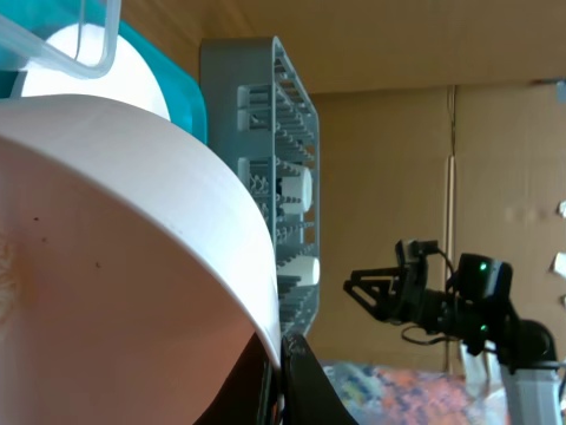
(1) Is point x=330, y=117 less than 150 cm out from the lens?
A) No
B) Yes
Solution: B) Yes
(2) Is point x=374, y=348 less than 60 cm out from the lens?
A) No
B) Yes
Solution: A) No
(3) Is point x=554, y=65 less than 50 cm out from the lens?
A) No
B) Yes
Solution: A) No
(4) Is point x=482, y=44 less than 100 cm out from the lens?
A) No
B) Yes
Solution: B) Yes
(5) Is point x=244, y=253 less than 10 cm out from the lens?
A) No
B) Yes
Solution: B) Yes
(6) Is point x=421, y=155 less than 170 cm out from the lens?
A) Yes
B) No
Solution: A) Yes
